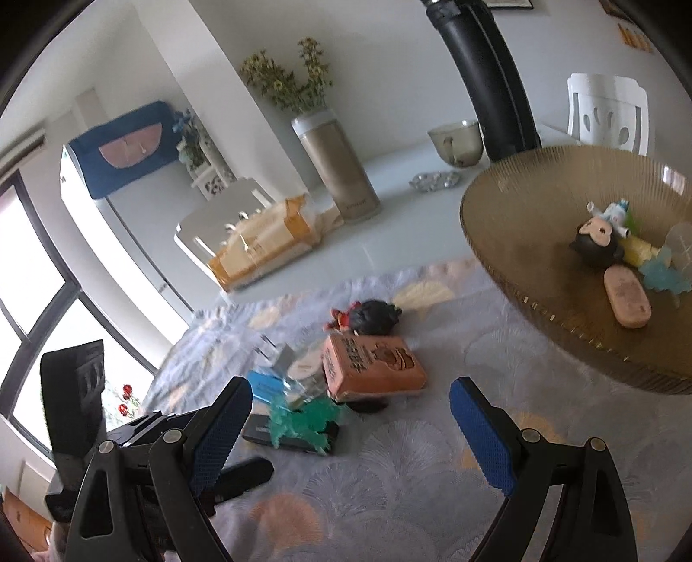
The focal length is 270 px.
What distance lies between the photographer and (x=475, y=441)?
0.082m

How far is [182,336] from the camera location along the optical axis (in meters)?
0.420

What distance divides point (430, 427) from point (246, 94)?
0.929m

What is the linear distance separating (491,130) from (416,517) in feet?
1.697

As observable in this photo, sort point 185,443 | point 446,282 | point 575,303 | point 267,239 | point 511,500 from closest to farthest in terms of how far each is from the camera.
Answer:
point 511,500
point 185,443
point 575,303
point 446,282
point 267,239

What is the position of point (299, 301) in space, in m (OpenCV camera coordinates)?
(-0.058, -0.006, 0.311)

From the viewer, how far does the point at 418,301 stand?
0.225 meters

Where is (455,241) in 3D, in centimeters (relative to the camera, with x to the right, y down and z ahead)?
(11.4, -7.0, 26.6)

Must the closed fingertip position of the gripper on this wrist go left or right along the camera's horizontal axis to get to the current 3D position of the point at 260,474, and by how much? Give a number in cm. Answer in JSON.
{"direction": "left", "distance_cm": 5.0}

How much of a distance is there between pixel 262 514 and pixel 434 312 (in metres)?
0.202

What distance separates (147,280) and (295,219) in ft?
2.764

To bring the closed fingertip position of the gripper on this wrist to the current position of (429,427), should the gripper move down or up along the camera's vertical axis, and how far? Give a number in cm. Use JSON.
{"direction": "down", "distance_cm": 3.6}

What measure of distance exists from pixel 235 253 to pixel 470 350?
38.3 cm

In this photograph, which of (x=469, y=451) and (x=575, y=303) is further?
(x=575, y=303)

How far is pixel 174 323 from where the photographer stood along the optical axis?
1.033m

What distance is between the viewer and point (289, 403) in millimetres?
168

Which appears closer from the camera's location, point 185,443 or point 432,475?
point 185,443

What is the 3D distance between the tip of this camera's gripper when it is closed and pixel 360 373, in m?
0.014

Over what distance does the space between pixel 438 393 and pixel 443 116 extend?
2.858ft

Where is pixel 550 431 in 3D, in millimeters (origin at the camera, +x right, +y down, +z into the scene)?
(109, 67, 102)

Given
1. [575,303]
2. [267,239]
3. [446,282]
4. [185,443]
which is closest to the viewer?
[185,443]

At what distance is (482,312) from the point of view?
18.4cm

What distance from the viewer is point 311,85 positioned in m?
0.642

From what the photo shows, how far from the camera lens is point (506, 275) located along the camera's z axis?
6.24 inches

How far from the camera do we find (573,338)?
0.238 ft

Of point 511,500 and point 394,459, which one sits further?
point 394,459

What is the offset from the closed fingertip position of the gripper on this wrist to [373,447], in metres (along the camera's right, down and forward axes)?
(0.015, 0.050, 0.020)
